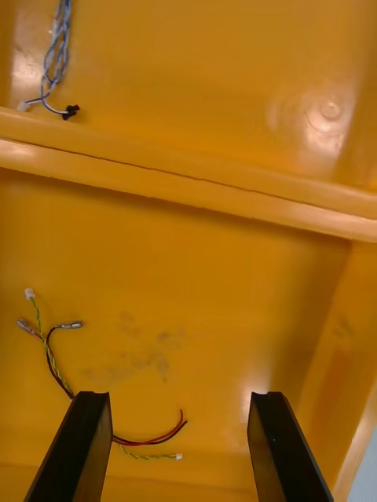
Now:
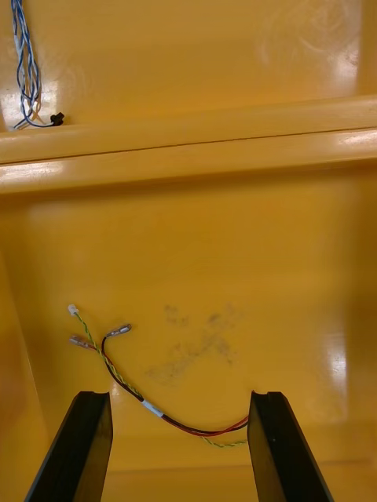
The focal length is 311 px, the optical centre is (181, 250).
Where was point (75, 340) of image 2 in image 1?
[23, 324]
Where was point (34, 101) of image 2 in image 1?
[54, 85]
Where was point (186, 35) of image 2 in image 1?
[212, 78]
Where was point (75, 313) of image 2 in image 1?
[31, 298]
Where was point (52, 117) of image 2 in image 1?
[68, 107]
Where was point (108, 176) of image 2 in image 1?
[112, 184]
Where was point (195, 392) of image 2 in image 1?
[126, 401]
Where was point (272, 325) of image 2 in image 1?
[213, 354]
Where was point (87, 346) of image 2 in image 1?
[33, 333]
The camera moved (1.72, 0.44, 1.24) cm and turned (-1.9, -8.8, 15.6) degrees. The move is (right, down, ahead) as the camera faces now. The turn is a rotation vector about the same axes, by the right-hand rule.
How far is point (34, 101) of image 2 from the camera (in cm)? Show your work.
Match in image 1: (54, 85)
Lens distortion: small
Without the rotation = (54, 85) rotated by (1.9, 8.8, -15.6) degrees = (66, 114)
Parallax in x = 66 − 34 = 32 px
Pixels from centre = 66 − 181 = -115 px
Depth = (focal length × move right − pixels from centre × move ahead) / parallax = (311 × 1.72 − (-115) × 1.24) / 32 = (534.92 − (-142.6)) / 32 = 677.52 / 32 = 21.2 cm
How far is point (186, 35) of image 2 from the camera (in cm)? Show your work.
Match in image 1: (212, 78)
Lens distortion: small
Without the rotation = (212, 78) rotated by (1.9, 8.8, -15.6) degrees = (211, 53)
Parallax in x = 211 − 186 = 25 px
Pixels from centre = 211 − 181 = 30 px
Depth = (focal length × move right − pixels from centre × move ahead) / parallax = (311 × 1.72 − 30 × 1.24) / 25 = (534.92 − 37.2) / 25 = 497.72 / 25 = 19.9 cm
